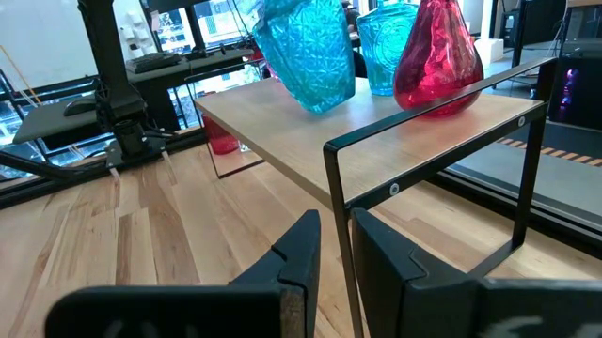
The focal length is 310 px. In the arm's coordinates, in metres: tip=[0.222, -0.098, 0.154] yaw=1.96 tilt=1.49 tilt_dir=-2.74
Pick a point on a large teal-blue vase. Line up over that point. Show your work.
Large teal-blue vase: at (299, 31)
Spot straight below the gripper: below the picture
Gap right in the picture: about -0.009 m
Gap up in the picture: about 0.189 m
Picture right, in the arm's axes = (cos(yaw), sin(yaw)) = (cos(1.96), sin(1.96)) = (-0.379, 0.925)
Picture up, in the arm's axes = (-sin(yaw), cos(yaw)) = (-0.925, -0.379)
Move = gap right * picture right + gap up * picture up = -0.009 * (-0.379, 0.925) + 0.189 * (-0.925, -0.379) = (-0.171, -0.080) m
Target = tip + move = (0.222, -0.098) + (-0.171, -0.080) = (0.051, -0.178) m
Length of the move = sqrt((-0.171)^2 + (-0.080)^2) = 0.189 m
Lined up to begin with (within 0.02 m)? 0.189 >= 0.02, so no
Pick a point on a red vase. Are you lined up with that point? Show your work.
Red vase: at (439, 67)
Spot straight below the gripper: below the picture
Gap right in the picture: about 0.092 m
Gap up in the picture: about 0.147 m
Picture right, in the arm's axes = (cos(yaw), sin(yaw)) = (cos(1.96), sin(1.96)) = (-0.379, 0.925)
Picture up, in the arm's axes = (-sin(yaw), cos(yaw)) = (-0.925, -0.379)
Move = gap right * picture right + gap up * picture up = 0.092 * (-0.379, 0.925) + 0.147 * (-0.925, -0.379) = (-0.171, 0.029) m
Target = tip + move = (0.222, -0.098) + (-0.171, 0.029) = (0.051, -0.069) m
Length of the move = sqrt((-0.171)^2 + 0.029^2) = 0.173 m
Lined up (within 0.02 m)? 0.173 >= 0.02, so no
